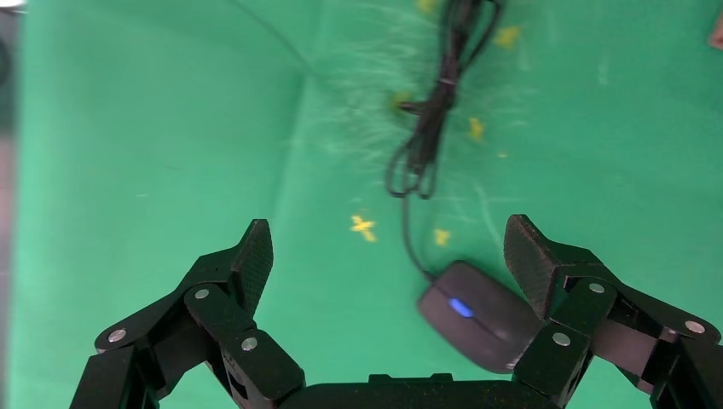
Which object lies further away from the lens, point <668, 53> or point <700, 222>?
point <700, 222>
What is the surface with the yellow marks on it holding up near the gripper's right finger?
A dark computer mouse is resting on the green surface next to the right finger.
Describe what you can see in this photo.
A dark computer mouse with a blue scroll wheel lies on a green surface, with its black cord bundled up above it. There are several yellow marks on the surface. The two black fingers of an open gripper reach in from the bottom of the view.
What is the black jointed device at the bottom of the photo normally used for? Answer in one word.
Gripping
